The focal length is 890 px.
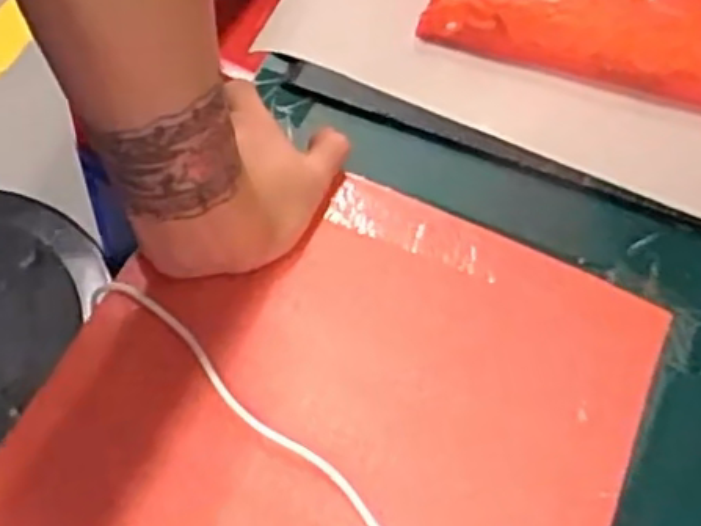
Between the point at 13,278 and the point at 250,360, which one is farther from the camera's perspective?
the point at 13,278

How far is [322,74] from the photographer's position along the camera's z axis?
534mm

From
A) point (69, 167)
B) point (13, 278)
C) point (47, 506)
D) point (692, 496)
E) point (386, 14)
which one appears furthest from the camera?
point (69, 167)

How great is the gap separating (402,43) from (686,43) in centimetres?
15.8

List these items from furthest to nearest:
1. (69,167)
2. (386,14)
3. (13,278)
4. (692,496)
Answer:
1. (69,167)
2. (13,278)
3. (386,14)
4. (692,496)

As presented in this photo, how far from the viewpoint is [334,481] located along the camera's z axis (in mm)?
410

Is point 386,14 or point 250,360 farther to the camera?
point 386,14

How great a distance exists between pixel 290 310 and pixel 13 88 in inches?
43.06

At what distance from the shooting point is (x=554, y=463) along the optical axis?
423mm

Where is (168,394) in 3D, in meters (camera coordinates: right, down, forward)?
(-0.087, 0.062, 0.418)

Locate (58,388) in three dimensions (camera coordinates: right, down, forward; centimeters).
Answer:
(-14.2, 6.1, 42.4)

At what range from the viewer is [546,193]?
0.508 m

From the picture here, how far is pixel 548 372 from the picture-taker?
0.444 meters

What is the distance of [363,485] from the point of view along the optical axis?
0.411m

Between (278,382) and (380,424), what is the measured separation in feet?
0.169

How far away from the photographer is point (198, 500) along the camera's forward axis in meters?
0.395

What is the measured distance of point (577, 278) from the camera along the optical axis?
0.478 m

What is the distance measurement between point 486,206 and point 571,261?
5.4 cm

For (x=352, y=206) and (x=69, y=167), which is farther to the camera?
(x=69, y=167)

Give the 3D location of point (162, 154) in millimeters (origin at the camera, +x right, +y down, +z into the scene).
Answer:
(-78, -45, 357)

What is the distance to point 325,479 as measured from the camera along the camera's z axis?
1.341ft

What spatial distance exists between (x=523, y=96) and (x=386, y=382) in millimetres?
208

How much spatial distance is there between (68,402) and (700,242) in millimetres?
331
